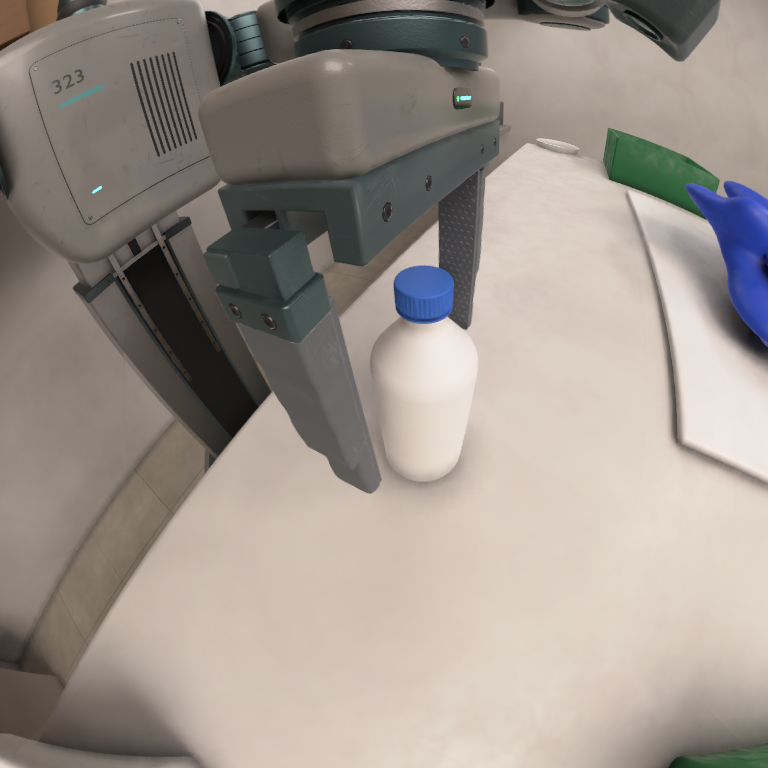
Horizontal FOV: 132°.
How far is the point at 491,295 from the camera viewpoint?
0.484 meters

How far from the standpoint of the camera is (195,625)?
225 mm

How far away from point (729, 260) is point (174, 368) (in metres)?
1.126

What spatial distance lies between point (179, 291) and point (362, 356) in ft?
1.296

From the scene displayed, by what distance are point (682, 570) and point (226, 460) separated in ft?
1.692

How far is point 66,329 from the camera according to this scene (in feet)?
2.564

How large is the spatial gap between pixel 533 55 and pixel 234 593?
9.920ft

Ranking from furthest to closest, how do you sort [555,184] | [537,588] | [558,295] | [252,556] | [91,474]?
[91,474] → [555,184] → [558,295] → [252,556] → [537,588]

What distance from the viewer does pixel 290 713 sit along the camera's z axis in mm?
175

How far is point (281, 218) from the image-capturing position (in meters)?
0.070

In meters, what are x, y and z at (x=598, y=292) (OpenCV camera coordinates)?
(0.371, -0.158, 0.478)

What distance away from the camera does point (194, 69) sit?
0.716 ft

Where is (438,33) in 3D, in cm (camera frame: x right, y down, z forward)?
(1.4, -9.0, 5.0)

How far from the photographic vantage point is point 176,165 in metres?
0.271

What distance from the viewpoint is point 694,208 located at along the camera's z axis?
2.596 feet

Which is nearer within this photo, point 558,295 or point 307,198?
point 307,198

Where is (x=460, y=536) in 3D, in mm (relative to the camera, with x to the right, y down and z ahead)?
(69, 138, 274)

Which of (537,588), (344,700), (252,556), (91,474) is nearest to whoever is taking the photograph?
(344,700)

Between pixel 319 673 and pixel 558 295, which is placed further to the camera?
pixel 558 295

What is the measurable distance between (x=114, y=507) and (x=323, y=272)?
178.2 centimetres

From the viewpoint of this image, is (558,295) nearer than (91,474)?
Yes

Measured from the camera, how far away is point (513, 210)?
0.700 meters

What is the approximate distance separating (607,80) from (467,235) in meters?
2.719
